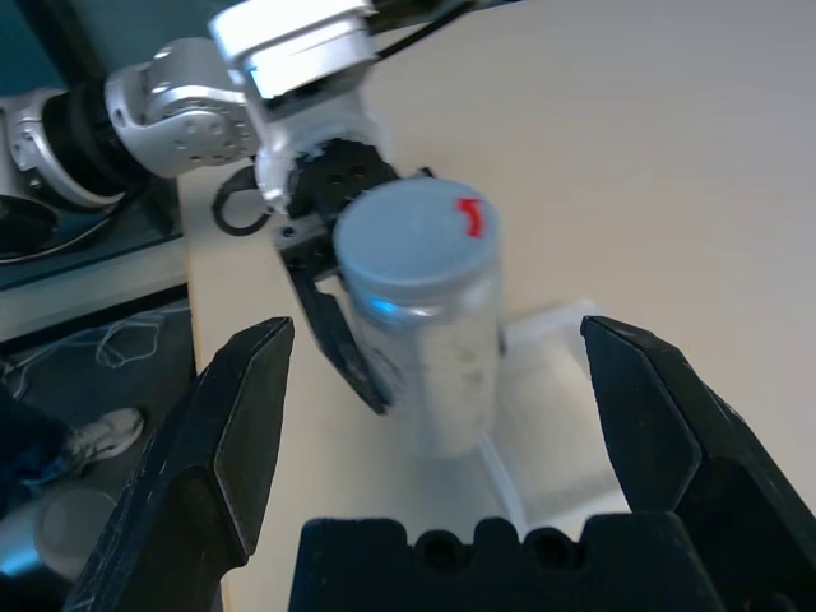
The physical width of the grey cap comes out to five centimetres.
